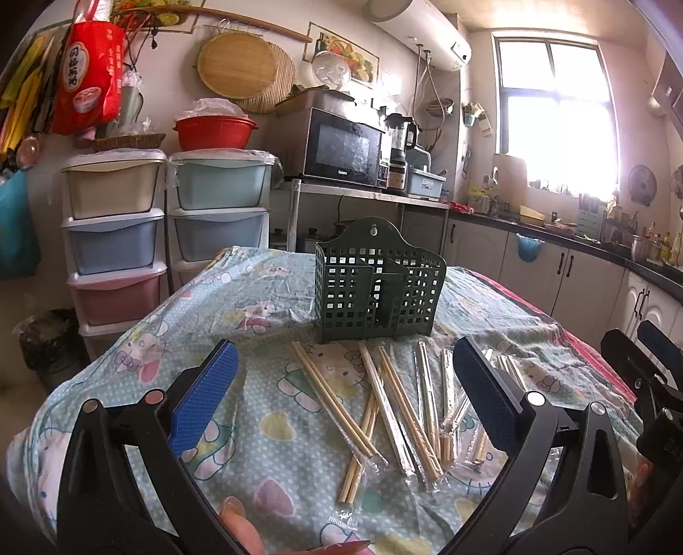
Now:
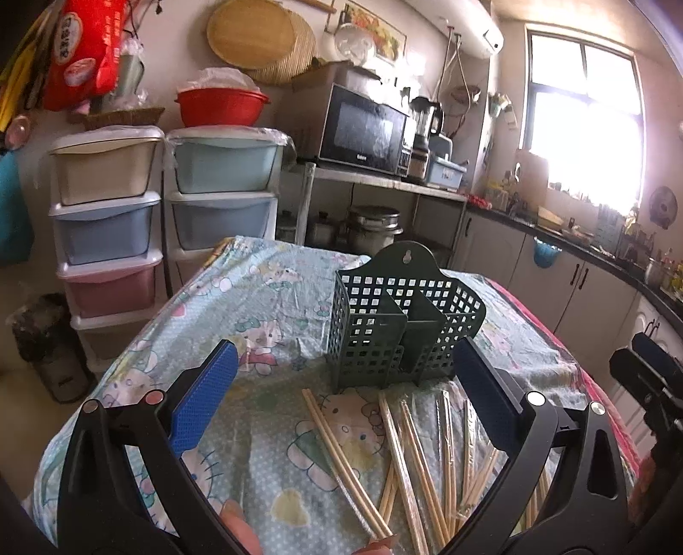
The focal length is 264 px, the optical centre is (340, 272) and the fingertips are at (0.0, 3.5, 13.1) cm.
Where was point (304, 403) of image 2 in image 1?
[293, 351]
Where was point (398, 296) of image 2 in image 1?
[370, 264]
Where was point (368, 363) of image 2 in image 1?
[346, 314]
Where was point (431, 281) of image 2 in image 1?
[399, 251]
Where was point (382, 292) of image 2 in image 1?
[356, 261]
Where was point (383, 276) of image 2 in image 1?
[355, 247]
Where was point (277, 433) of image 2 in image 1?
[269, 371]
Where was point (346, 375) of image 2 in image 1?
[328, 327]
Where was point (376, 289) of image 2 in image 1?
[350, 258]
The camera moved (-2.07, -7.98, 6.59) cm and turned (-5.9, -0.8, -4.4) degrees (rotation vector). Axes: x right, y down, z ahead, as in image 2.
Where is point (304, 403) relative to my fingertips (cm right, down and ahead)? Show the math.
In image 1: (293, 351)
Lens distortion: too large to triangulate
Estimated depth: about 25.5 cm
Right of the camera: about -3.9 cm
Down from the camera: about 14.0 cm
From the fingertips = (right, down, depth) - fingertips = (-3.9, 14.0, 25.5) - (0.0, 3.5, 13.1) = (-3.9, 10.5, 12.4) cm
Between the fingers? no
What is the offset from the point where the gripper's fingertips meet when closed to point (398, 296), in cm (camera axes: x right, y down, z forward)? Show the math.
In image 1: (370, 264)
Lens distortion: small
Corrected for the turn = (370, 264) rotated by (5.9, 0.8, 4.4) degrees = (376, 239)
Disparity in y = 239 - 296 = -57 px
Pixels from centre = 239 - 272 = -33 px
Depth = (focal length * move down - pixels from centre * move ahead) / disparity = (264 * (-7.98) - (-33) * 6.59) / (-57) = (-2106.72 - (-217.47)) / (-57) = -1889.25 / (-57) = 33.1 cm
Right of the camera = (x - centre x) * depth / focal length = (398 - 340) * 33.1 / 264 = 7.3 cm
Down from the camera = (y - centre y) * depth / focal length = (296 - 272) * 33.1 / 264 = 3.0 cm
From the fingertips = (right, down, depth) - fingertips = (7.3, 3.0, 33.1) - (0.0, 3.5, 13.1) = (7.3, -0.5, 20.0) cm
Between the fingers? no
